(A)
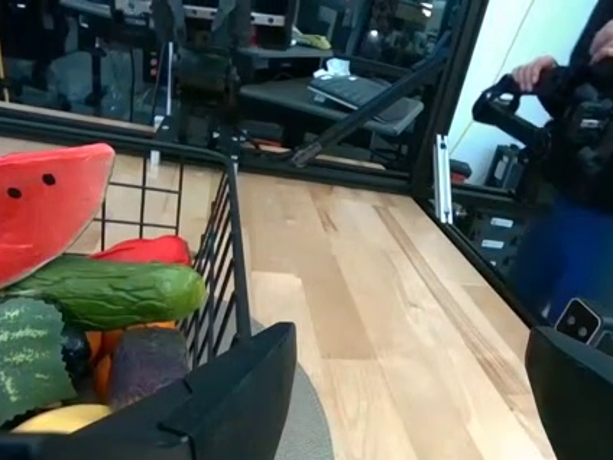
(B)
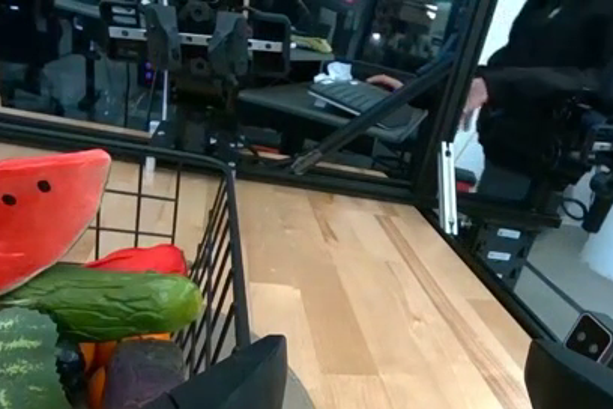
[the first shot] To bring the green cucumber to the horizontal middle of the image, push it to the right.
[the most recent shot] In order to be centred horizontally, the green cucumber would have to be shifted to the right.
